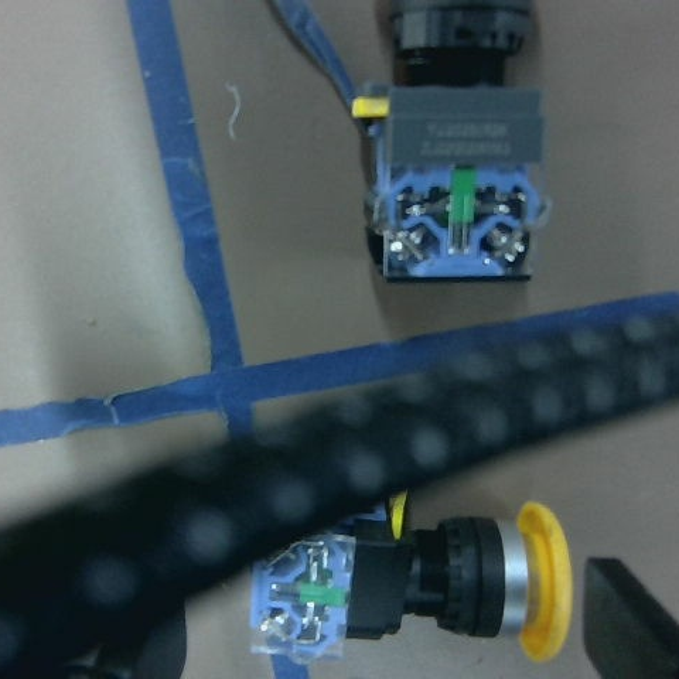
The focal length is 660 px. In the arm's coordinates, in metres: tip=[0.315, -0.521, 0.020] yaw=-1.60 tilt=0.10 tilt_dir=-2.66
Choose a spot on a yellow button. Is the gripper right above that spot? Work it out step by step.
Yellow button: pixel (451, 601)
Spot straight below the gripper: (378, 577)
Offset right in the image: about 0.017 m
Offset up in the image: about -0.007 m
Image right, in the arm's axes = (cos(yaw), sin(yaw)) = (cos(-1.60), sin(-1.60)) = (-0.029, -1.000)
Image up, in the arm's axes = (-sin(yaw), cos(yaw)) = (1.000, -0.029)
Move = offset right * image right + offset up * image up = 0.017 * (-0.029, -1.000) + (-0.007) * (1.000, -0.029) = (-0.007, -0.017) m
Goal = tip + move = (0.315, -0.521) + (-0.007, -0.017) = (0.308, -0.538) m
Distance to move = sqrt((-0.007)^2 + (-0.017)^2) = 0.018 m
Lined up (within 0.02 m)? 0.018 < 0.02, so yes
